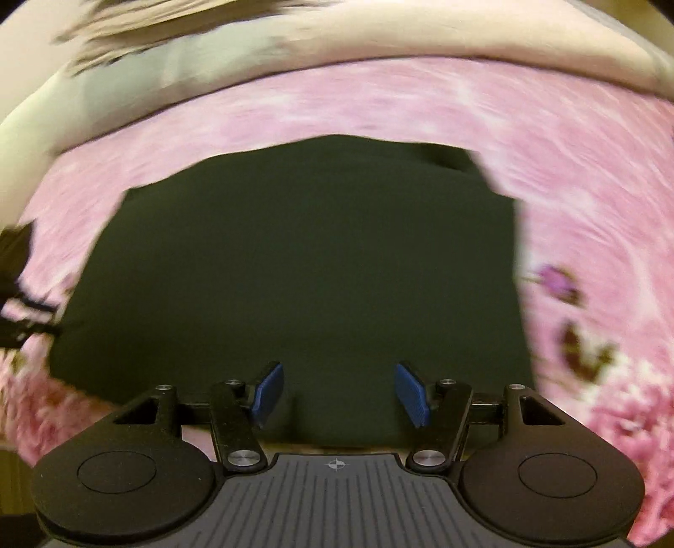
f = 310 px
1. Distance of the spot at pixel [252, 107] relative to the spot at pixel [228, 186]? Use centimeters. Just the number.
26
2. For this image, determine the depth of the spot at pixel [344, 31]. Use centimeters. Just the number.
47
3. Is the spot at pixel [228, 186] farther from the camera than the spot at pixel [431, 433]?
yes
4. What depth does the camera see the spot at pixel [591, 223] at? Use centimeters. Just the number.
28
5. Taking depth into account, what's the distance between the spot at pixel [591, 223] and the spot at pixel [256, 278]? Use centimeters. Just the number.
37
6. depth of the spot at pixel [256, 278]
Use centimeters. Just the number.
25
